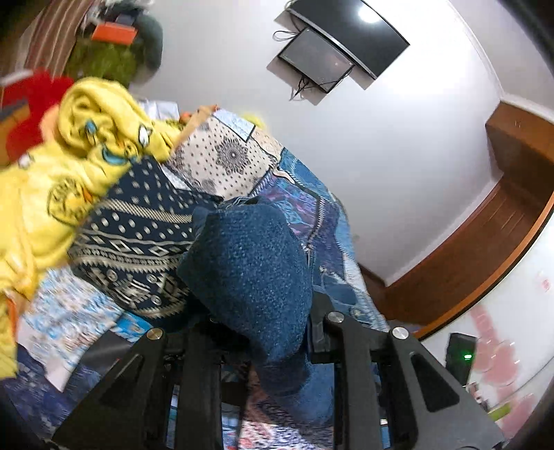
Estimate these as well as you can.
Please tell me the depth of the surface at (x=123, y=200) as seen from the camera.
Looks like 9.3in.

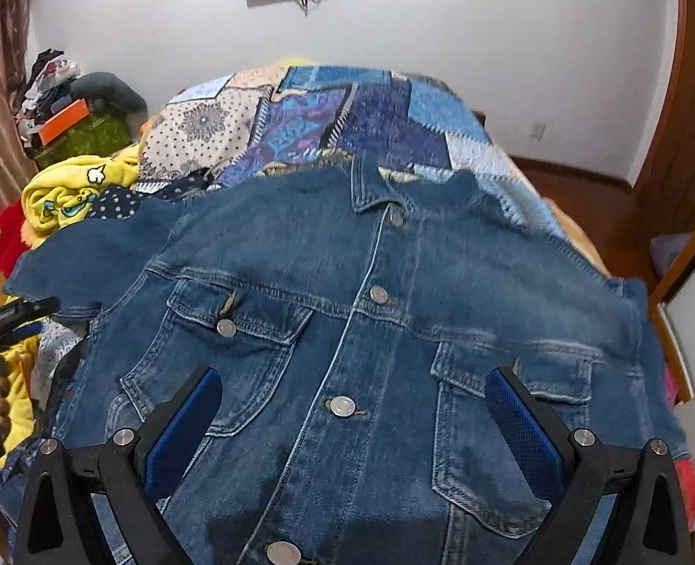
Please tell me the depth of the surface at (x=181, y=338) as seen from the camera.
Looks like 8.9in.

